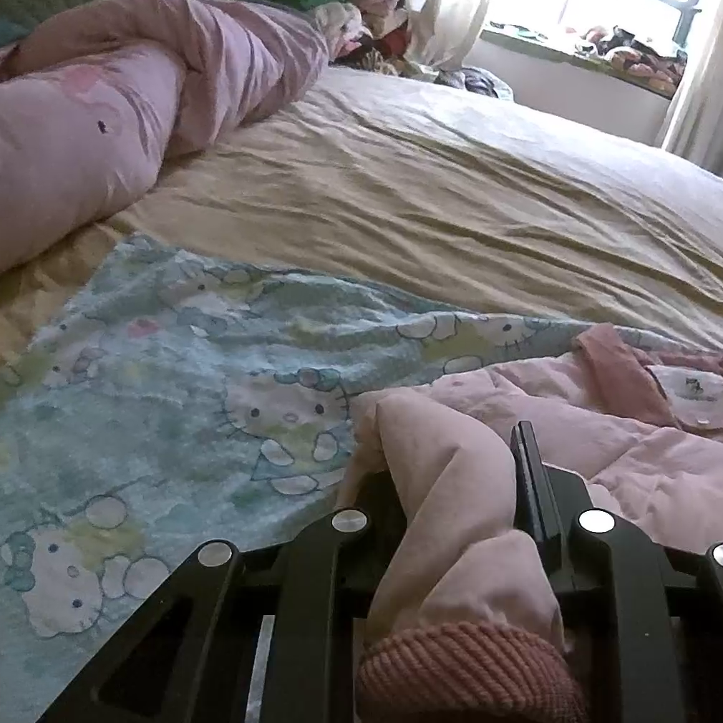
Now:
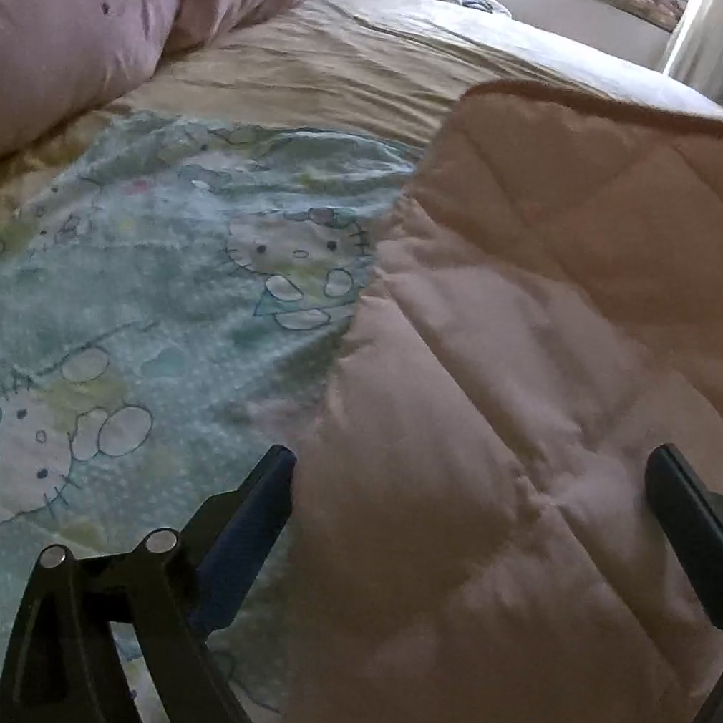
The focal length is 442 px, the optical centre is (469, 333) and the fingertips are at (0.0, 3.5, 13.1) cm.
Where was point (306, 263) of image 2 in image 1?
[296, 427]
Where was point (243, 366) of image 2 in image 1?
[245, 527]
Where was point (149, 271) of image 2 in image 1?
[156, 426]
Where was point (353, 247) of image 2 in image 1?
[339, 409]
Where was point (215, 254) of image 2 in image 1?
[214, 415]
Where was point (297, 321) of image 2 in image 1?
[289, 486]
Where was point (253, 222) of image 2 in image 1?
[247, 383]
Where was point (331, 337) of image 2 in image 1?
[320, 504]
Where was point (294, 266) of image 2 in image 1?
[285, 430]
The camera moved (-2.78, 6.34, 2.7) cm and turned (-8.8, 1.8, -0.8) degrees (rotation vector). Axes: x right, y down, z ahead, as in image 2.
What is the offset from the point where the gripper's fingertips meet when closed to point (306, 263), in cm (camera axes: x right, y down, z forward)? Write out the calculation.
Match in image 1: (296, 427)
Lens distortion: too large to triangulate
Depth ≈ 26.2 cm
Right of the camera ≈ -10.2 cm
Down from the camera ≈ -4.4 cm
From the fingertips = (right, down, depth) - fingertips = (-10.2, -4.4, 26.2) - (0.0, 3.5, 13.1) = (-10.2, -7.9, 13.1) cm
If I closed now, would that point be between the fingertips? no
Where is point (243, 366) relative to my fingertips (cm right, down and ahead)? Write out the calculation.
Match in image 1: (245, 527)
Lens distortion: too large to triangulate
Depth ≈ 20.5 cm
Right of the camera ≈ -11.6 cm
Down from the camera ≈ 1.7 cm
From the fingertips = (right, down, depth) - fingertips = (-11.6, 1.7, 20.5) - (0.0, 3.5, 13.1) = (-11.6, -1.8, 7.4) cm
If I closed now, would that point be between the fingertips? no
